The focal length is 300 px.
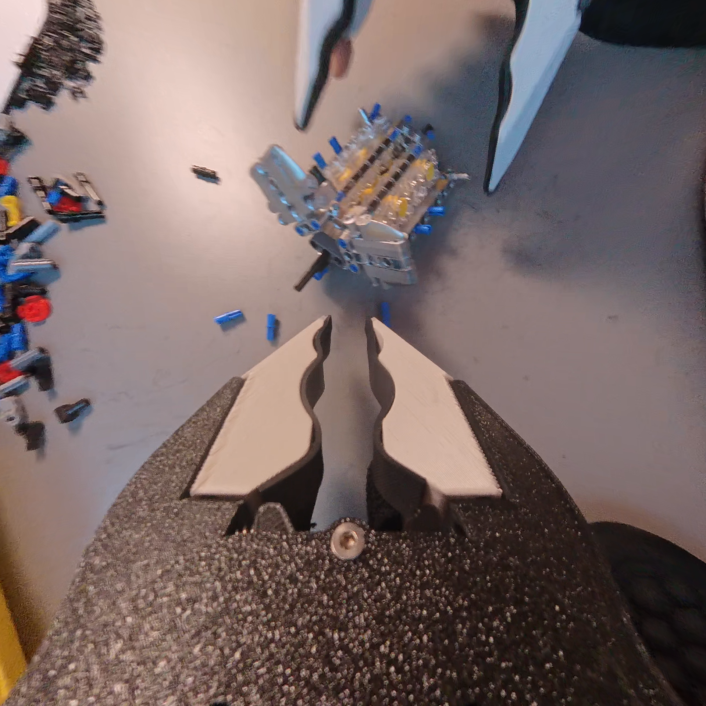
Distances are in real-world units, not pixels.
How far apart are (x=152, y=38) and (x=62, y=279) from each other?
7.18 inches

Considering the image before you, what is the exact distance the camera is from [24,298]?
0.582ft

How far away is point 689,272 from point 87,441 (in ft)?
1.236

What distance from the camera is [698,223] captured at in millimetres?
192

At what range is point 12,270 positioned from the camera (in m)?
0.175

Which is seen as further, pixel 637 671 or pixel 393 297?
pixel 393 297

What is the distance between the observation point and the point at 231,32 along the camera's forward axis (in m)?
0.211

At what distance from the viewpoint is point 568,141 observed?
7.93 inches

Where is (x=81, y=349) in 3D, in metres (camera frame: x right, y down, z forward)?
(-0.160, -0.002, 0.175)

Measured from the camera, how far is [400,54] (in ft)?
0.690

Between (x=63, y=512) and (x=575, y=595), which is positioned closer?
(x=575, y=595)

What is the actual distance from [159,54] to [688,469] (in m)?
0.427

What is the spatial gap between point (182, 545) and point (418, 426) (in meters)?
0.057

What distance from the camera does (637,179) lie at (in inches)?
7.77

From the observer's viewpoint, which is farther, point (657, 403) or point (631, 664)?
point (657, 403)

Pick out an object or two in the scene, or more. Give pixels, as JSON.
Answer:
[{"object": "loose blue pin", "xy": [385, 311]}]

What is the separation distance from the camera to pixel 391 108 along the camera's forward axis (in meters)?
0.204

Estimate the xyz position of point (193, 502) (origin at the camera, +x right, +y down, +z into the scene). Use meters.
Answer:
(-0.033, 0.031, 0.062)
